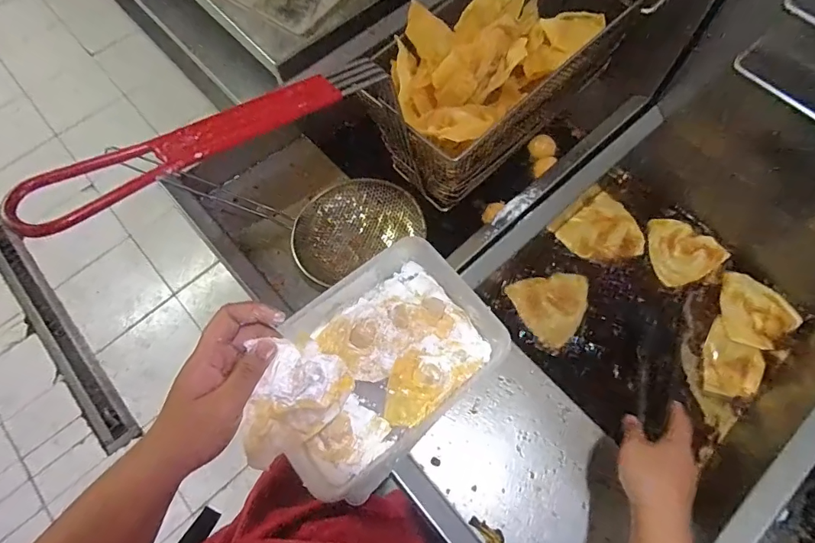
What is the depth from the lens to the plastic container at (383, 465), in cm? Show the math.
Opposite edges: (466, 283), (290, 461)
True size across the line of sight ≈ 26.5 cm
Size in pixels = √((466 - 290)² + (461 - 283)²) = 250 px
Focal length ≈ 440 px
Distance from the camera = focal length · true size / size in pixels = 440 · 26.5 / 250 = 46.6 cm
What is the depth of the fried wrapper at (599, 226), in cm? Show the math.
Opposite edges: (590, 198), (641, 255)
True size across the line of sight ≈ 12.3 cm
Size in pixels = √((641 - 590)² + (255 - 198)²) = 76 px
Distance from the camera = focal length · true size / size in pixels = 440 · 12.3 / 76 = 71.2 cm
